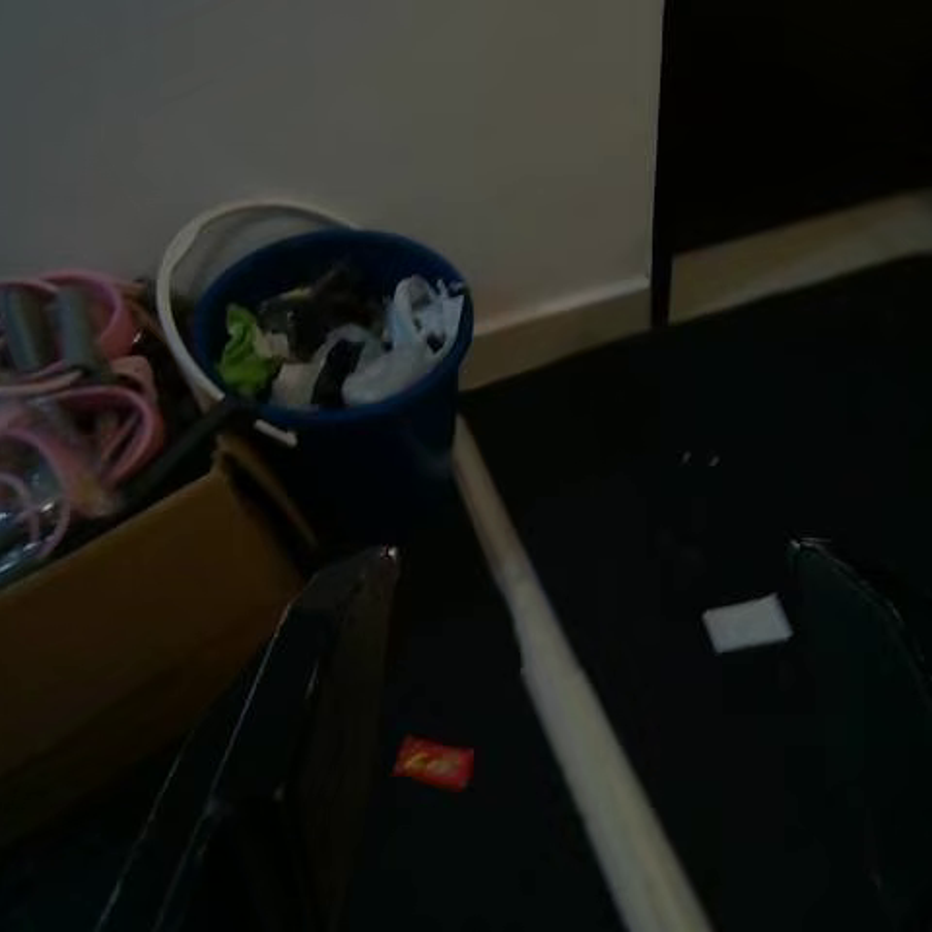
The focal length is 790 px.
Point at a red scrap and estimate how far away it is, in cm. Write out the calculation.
Pixel: (432, 764)
Endpoints: (396, 753), (473, 772)
Size in pixels = sqrt((473 - 396)^2 + (772 - 753)^2) = 79 px
Real size ≈ 9.0 cm
Depth = focal length * real size / size in pixels = 790 * 9.0 / 79 = 90.0 cm
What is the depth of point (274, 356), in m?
0.87
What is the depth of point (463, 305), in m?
0.89
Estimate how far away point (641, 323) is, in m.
1.29
